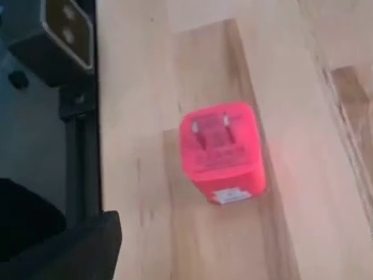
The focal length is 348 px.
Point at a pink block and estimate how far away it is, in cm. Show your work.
Pixel: (221, 155)
Edges: (182, 158), (261, 148)
Size in the image = sqrt((261 - 182)^2 + (158 - 148)^2) = 80 px
Physical size ≈ 3.4 cm
Depth = focal length * physical size / size in the image = 348 * 3.4 / 80 = 14.8 cm
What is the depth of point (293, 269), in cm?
16.2
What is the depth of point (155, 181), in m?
0.191
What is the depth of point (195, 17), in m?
0.228
